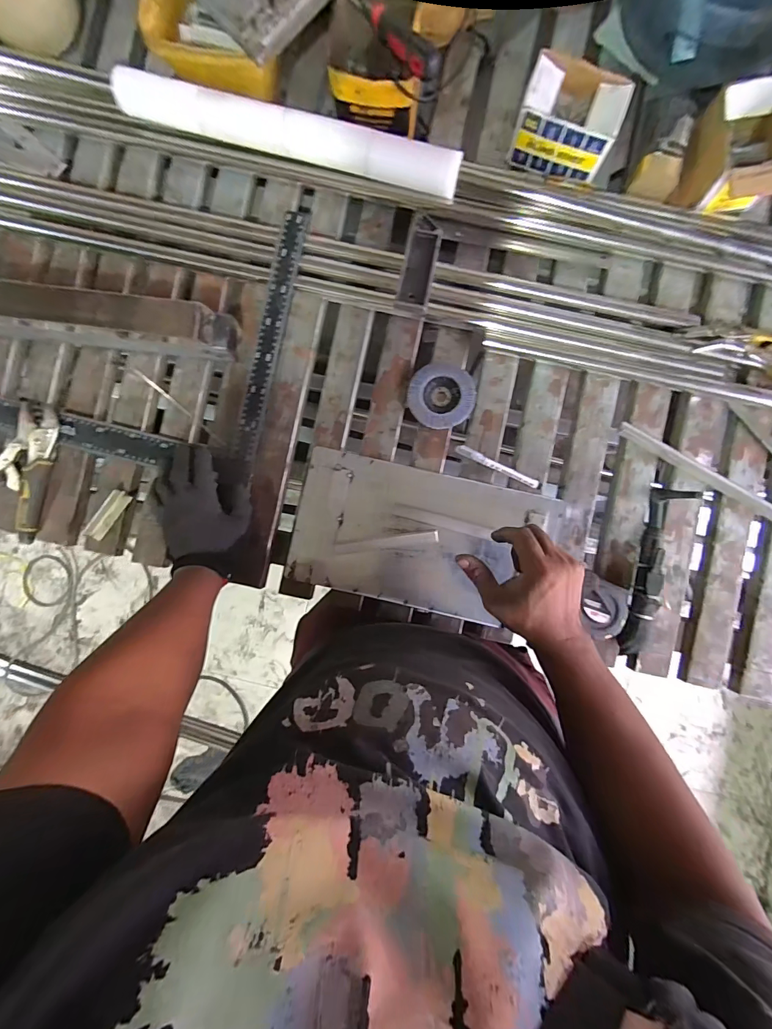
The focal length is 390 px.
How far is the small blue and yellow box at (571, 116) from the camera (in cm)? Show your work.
Opposite edges: (584, 59), (547, 178)
Physical span parallel to the image plane ≈ 17.4 cm
Span in pixels = √((584 - 547)² + (178 - 59)²) = 125 px
Distance from the camera = focal length · physical span / span in pixels = 390 · 17.4 / 125 = 54.3 cm
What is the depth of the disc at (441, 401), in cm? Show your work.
Opposite edges: (406, 397), (476, 397)
Physical span parallel to the image plane ≈ 10.4 cm
Span in pixels = 476 - 406 = 70 px
Distance from the camera = focal length · physical span / span in pixels = 390 · 10.4 / 70 = 57.9 cm
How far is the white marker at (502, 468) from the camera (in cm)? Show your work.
Opposite edges: (455, 448), (540, 487)
Physical span parallel to the image plane ≈ 13.7 cm
Span in pixels = √((540 - 455)² + (487 - 448)²) = 94 px
Distance from the camera = focal length · physical span / span in pixels = 390 · 13.7 / 94 = 56.8 cm
